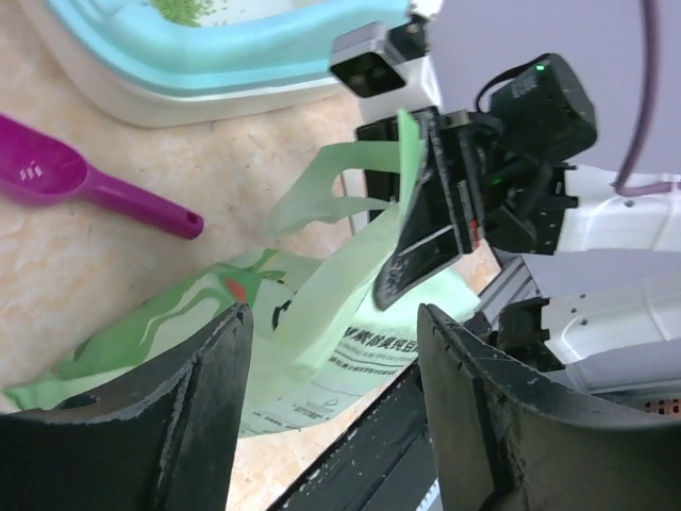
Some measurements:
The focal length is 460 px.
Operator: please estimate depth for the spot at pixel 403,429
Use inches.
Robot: approximately 21.1 inches
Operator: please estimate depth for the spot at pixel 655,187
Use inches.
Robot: approximately 14.2 inches
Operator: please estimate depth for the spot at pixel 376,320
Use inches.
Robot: approximately 10.8 inches
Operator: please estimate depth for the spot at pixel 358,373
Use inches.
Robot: approximately 11.6 inches
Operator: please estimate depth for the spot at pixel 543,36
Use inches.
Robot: approximately 27.9 inches
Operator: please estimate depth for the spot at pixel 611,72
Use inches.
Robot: approximately 26.5 inches
